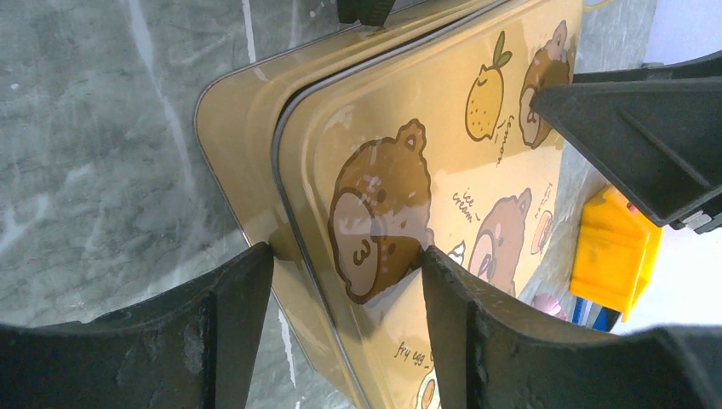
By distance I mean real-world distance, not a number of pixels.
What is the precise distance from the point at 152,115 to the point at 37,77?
32mm

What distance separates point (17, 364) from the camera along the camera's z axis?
4.3 cm

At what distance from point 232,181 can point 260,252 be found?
2.9 centimetres

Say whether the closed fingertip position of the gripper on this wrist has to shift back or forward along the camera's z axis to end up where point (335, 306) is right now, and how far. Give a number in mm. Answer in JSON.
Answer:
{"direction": "back", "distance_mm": 24}

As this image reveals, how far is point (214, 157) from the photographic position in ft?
0.451

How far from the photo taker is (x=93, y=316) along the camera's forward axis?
5.24 inches

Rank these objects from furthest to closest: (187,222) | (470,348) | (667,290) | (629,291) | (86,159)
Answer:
(667,290) → (629,291) → (187,222) → (86,159) → (470,348)

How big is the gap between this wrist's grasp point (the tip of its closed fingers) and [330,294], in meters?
0.030

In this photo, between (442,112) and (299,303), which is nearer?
(442,112)

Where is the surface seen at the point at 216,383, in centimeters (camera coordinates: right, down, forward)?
(-3.6, 4.5, 9.2)

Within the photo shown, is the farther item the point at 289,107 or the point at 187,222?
the point at 187,222

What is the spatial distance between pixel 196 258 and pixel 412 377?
0.351 feet

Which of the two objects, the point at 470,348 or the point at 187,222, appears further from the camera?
the point at 187,222

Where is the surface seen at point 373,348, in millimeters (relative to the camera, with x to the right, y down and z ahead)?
(5, 52, 135)

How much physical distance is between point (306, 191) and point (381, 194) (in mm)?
29

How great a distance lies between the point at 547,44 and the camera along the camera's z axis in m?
0.173

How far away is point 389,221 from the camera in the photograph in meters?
0.126

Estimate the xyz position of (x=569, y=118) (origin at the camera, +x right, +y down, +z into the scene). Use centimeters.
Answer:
(10.0, -4.2, 17.5)

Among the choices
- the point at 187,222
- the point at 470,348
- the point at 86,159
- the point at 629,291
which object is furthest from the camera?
the point at 629,291

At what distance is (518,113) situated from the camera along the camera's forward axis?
0.174 m

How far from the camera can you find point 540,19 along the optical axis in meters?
0.161

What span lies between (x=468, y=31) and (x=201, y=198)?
0.395 feet

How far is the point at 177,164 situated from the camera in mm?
139

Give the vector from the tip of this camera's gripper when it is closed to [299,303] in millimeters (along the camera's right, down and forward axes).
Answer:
(-19, 23, 3)

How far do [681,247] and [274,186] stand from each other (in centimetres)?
71.3

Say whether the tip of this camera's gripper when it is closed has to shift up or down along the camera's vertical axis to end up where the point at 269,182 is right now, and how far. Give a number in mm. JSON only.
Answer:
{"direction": "up", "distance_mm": 25}

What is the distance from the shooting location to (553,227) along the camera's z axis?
0.439 metres
